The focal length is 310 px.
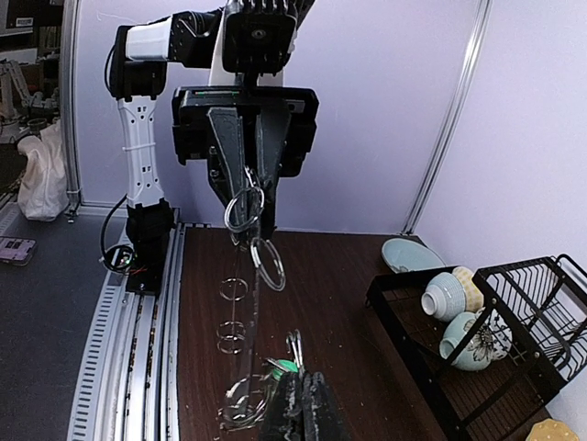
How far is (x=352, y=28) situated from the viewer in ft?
2.092

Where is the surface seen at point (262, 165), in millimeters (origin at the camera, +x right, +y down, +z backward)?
(-19, -29, -172)

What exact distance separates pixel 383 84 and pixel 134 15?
626mm

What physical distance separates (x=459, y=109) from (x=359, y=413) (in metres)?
0.818

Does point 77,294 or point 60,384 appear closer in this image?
point 60,384

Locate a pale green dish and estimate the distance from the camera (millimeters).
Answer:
[408,253], 825 millimeters

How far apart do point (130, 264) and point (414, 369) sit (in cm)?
57.8

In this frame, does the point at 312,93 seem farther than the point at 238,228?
Yes

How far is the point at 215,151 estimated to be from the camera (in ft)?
0.636

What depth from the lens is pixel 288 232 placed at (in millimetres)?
814

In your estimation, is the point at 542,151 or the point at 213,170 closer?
the point at 213,170

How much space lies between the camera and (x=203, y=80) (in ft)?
2.080

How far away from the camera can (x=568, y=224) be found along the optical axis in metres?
0.471

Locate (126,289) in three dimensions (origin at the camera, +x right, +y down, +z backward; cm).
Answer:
(-32.5, 13.6, -51.9)

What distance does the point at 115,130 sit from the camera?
637 mm

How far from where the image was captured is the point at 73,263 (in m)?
0.533

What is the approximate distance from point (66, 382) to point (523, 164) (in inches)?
38.80

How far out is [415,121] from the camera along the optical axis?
2.665 feet
